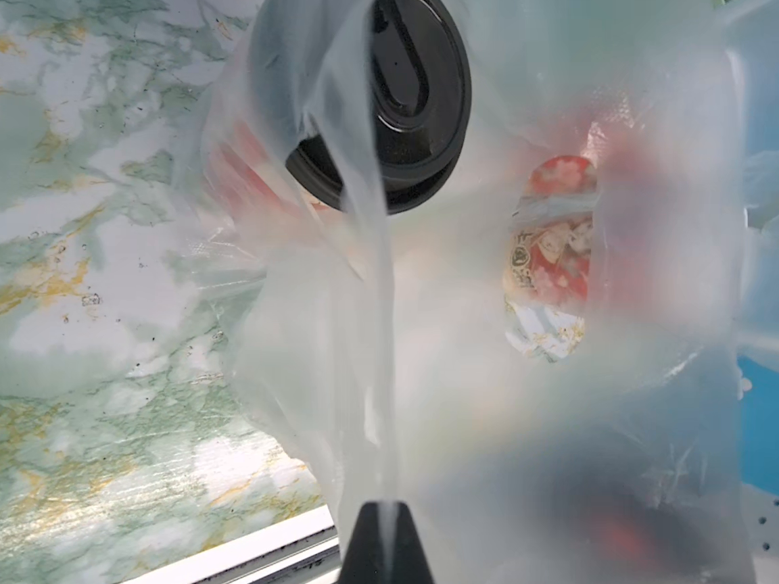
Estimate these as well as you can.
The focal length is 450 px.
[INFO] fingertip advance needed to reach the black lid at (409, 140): 106 mm.
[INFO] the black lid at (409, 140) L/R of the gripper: Right.
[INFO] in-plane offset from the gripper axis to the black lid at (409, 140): 13 mm to the right, 53 mm up.
